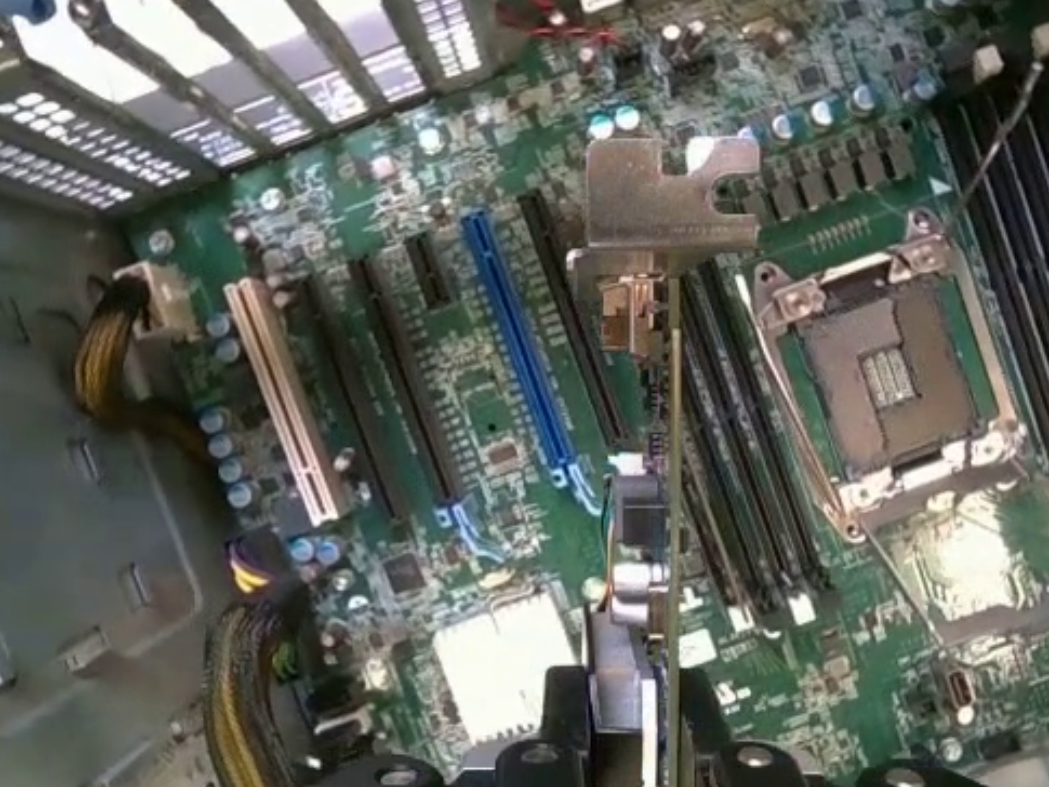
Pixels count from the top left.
- Estimate the CPU socket at (887, 366)'s real width, not how big it looks in the image.
a: 15.0 cm
b: 3.9 cm
c: 7.7 cm
- c
- Tell me how far it is between the motherboard at (394, 554) and the CPU socket at (887, 366).
a: 27.8 cm
b: 18.4 cm
- b
- Say the depth of the CPU socket at (887, 366).
a: 262.5 cm
b: 29.3 cm
c: 126.3 cm
d: 60.8 cm
- b
